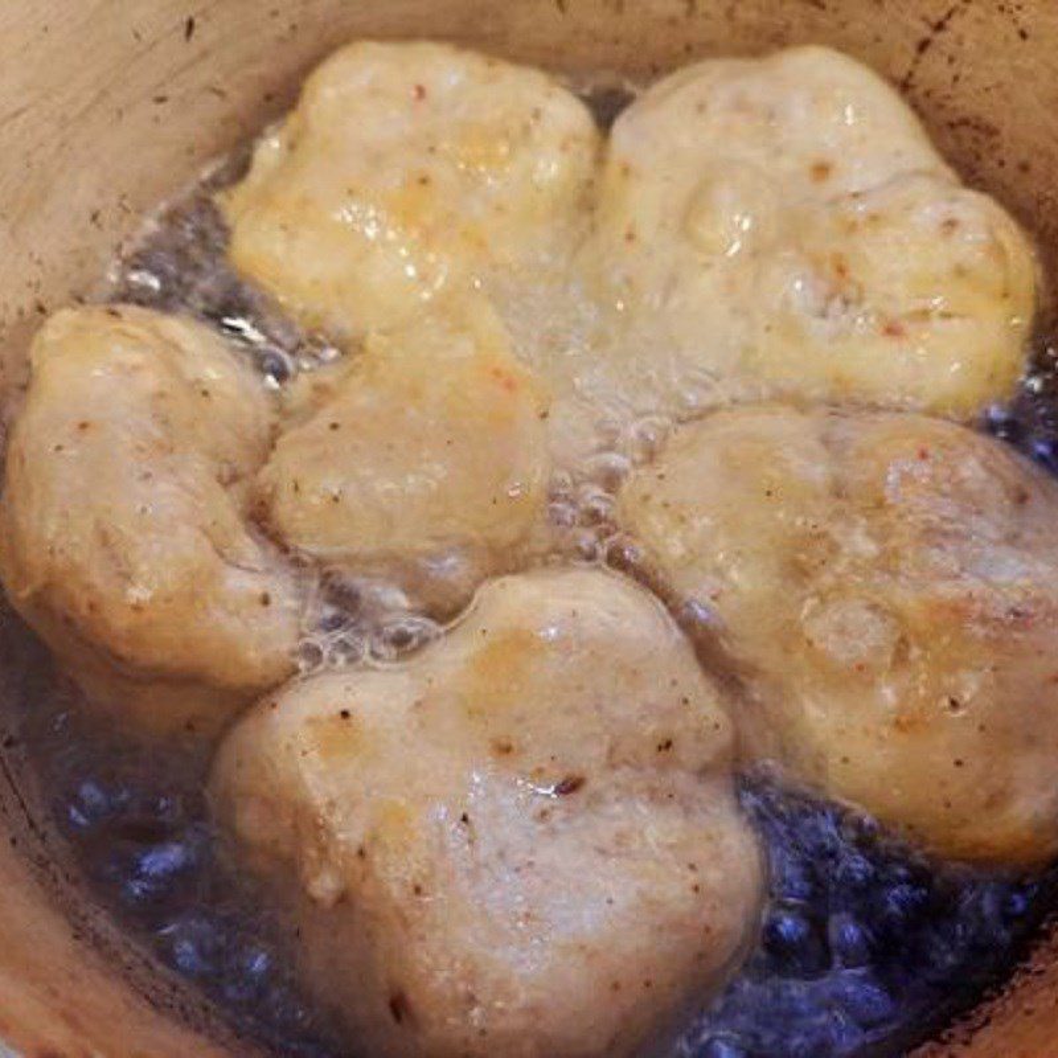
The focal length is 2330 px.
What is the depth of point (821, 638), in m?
0.33
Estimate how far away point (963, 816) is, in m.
0.32
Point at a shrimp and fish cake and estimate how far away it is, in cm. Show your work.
Location: (798, 250)
Opposite edges: (599, 195), (1032, 314)
Size in pixels = √((1032 - 599)² + (314 - 195)²) = 449 px
Real size ≈ 7.0 cm
Distance from the camera = focal length · real size / size in pixels = 2330 · 7.0 / 449 = 36.3 cm
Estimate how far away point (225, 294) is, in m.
0.38
